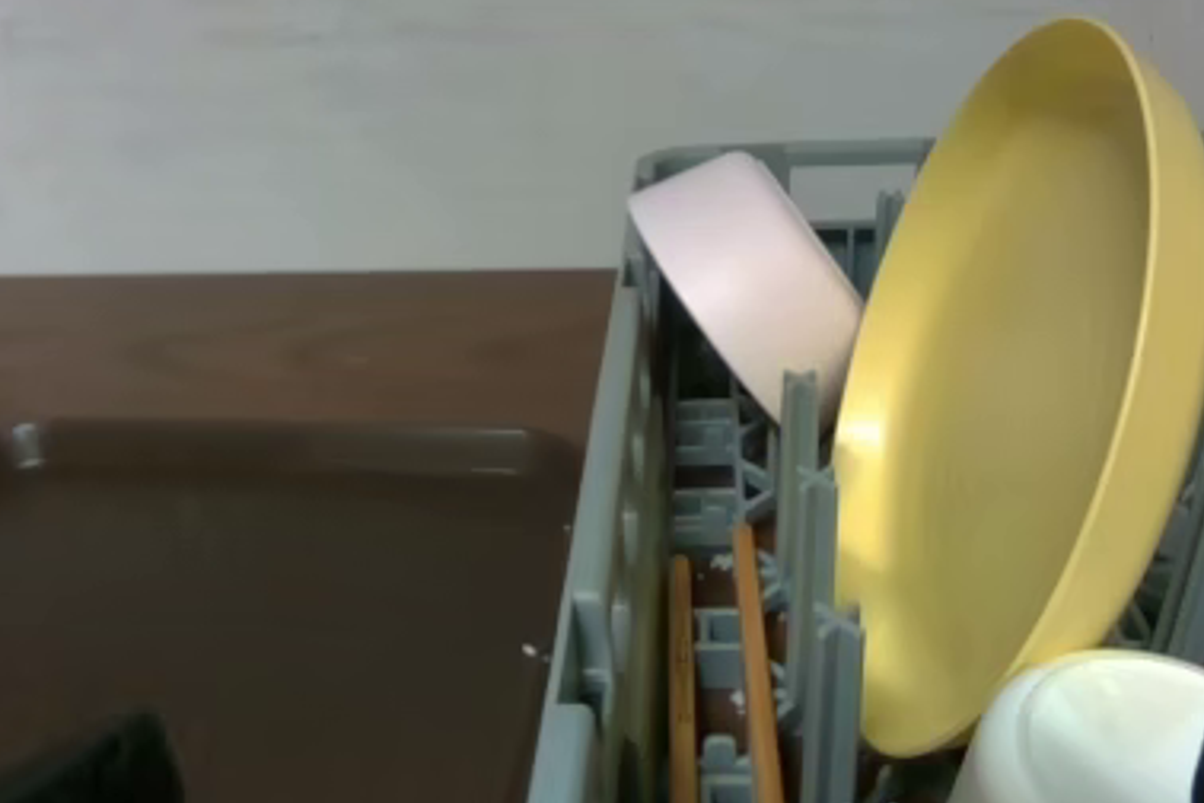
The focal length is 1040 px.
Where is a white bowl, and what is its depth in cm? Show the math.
Pixel: (772, 297)
Endpoints: (682, 174), (839, 395)
Size in the image = sqrt((839 - 682)**2 + (395 - 174)**2) = 271 px
Actual size ~ 9.7 cm
Depth = focal length * actual size / size in the image = 1040 * 9.7 / 271 = 37.2 cm
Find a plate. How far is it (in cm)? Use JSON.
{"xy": [1033, 358], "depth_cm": 29.3}
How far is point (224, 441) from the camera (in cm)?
45.5
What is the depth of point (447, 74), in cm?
56.2
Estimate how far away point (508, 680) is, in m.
0.330
